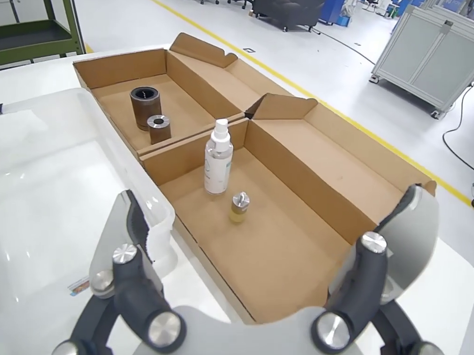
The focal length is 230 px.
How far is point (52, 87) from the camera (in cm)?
48.3
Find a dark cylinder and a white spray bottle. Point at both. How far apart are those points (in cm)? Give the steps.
Dark cylinder: pixel (144, 97), depth ≈ 43.6 cm
White spray bottle: pixel (219, 149), depth ≈ 31.3 cm
Offset across the image ≈ 20.7 cm
Depth offset = 43.6 − 31.3 = 12.3 cm
Distance = √(offset across the image² + depth offset²) = √(20.7² + 12.3²) = 24.1 cm
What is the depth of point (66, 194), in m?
0.333
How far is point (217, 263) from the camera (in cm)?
30.9
